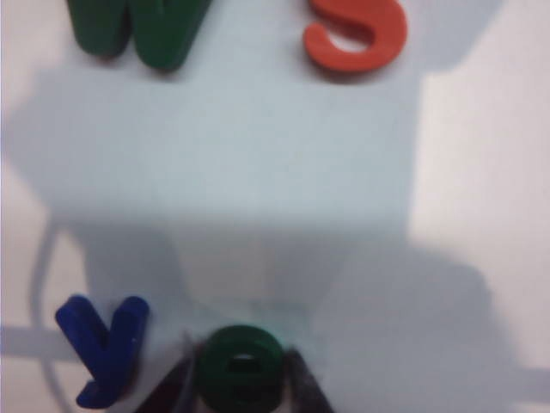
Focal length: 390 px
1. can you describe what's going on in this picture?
a few colorful letter shapes are spread over a pale surface covered in soft shadows, with a red one and a green one near the top and a blue one at the lower left. at the bottom, a rounded green piece sits by the dark, blurry fingers of a gripper.
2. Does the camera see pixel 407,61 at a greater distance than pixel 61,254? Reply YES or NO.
NO
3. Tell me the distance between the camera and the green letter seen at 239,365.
About 9.5 cm
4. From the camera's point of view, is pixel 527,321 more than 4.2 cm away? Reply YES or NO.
YES
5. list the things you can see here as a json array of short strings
["red letter s", "blue letter y", "green letter cut off at the top", "rounded green piece with a hole by the gripper", "dark gripper fingers", "white surface"]
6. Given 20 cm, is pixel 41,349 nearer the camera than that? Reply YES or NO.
YES
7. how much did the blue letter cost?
can't tell from a photo
